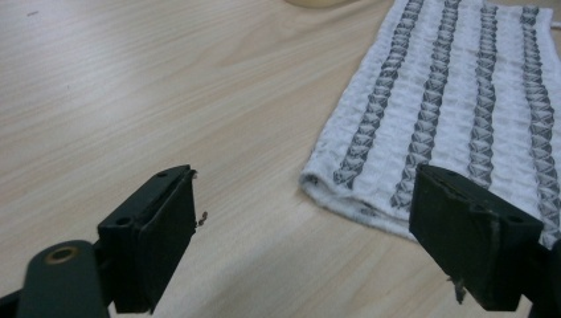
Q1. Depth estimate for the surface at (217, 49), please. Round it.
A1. about 22 centimetres

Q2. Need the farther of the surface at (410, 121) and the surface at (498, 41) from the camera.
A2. the surface at (498, 41)

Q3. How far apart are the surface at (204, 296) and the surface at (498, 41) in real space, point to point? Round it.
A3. about 29 centimetres

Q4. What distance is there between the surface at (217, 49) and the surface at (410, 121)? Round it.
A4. about 15 centimetres

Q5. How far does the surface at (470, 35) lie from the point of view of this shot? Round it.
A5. about 25 centimetres

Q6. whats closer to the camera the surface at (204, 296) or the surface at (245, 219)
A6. the surface at (204, 296)

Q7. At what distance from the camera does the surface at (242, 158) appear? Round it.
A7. about 16 centimetres

